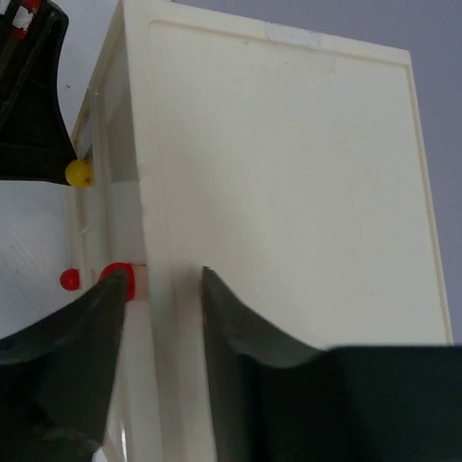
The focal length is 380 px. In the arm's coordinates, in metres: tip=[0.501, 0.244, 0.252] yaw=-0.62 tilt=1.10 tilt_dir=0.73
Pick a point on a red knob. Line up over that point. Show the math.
Red knob: at (69, 279)
Spot straight below the gripper: (162, 278)
Error right in the image ≈ -0.010 m
Error up in the image ≈ 0.007 m
Image right, in the arm's axes = (cos(yaw), sin(yaw)) = (cos(-0.62), sin(-0.62)) = (0.814, -0.581)
Image up, in the arm's axes = (-sin(yaw), cos(yaw)) = (0.581, 0.814)
Move = error right * image right + error up * image up = -0.010 * (0.814, -0.581) + 0.007 * (0.581, 0.814) = (-0.004, 0.012) m
Target = tip + move = (0.501, 0.244) + (-0.004, 0.012) = (0.497, 0.256) m
Distance to move = sqrt((-0.004)^2 + 0.012^2) = 0.013 m
Already lined up (within 0.02 m)? 0.013 < 0.02, so yes
